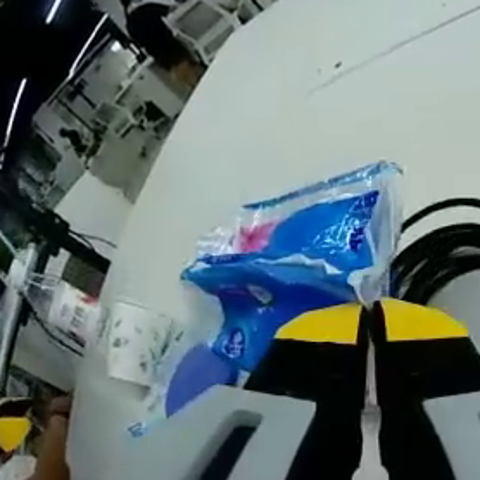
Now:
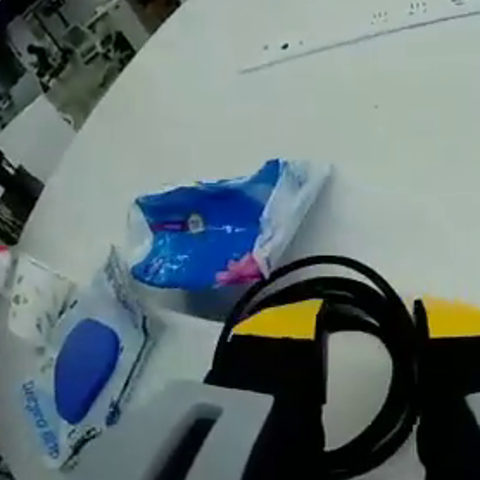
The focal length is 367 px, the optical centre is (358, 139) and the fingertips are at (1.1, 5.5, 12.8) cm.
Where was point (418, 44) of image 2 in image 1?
[455, 36]
